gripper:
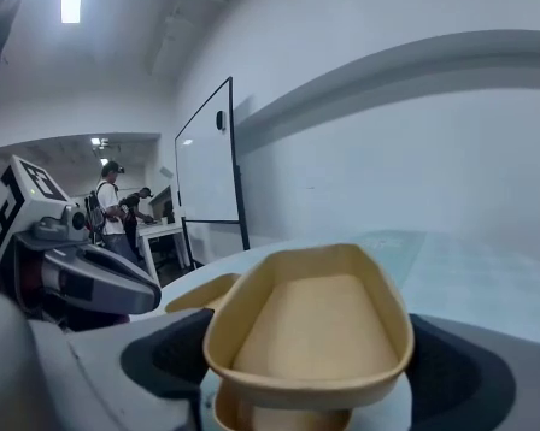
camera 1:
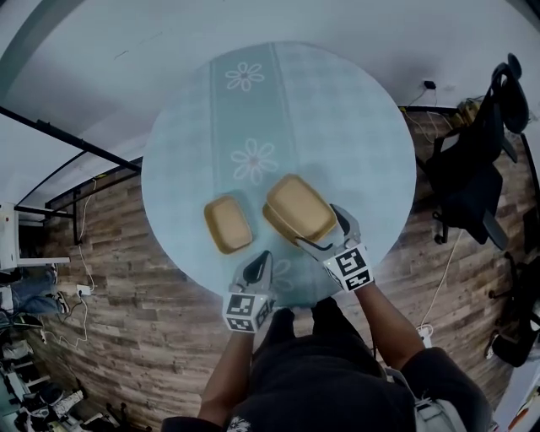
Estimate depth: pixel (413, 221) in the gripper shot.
Pixel (413, 221) in the gripper shot sits about 628 millimetres away.
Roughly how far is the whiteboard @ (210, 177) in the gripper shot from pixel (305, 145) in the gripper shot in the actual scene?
Roughly 705 millimetres.
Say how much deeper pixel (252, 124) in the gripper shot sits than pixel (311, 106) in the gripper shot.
Pixel (252, 124) in the gripper shot is farther by 324 millimetres.
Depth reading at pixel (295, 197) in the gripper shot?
I'd estimate 1117 millimetres.
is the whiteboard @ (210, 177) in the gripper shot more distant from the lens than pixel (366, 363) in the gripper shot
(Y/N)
Y.
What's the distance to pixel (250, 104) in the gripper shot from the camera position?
Around 1106 millimetres.
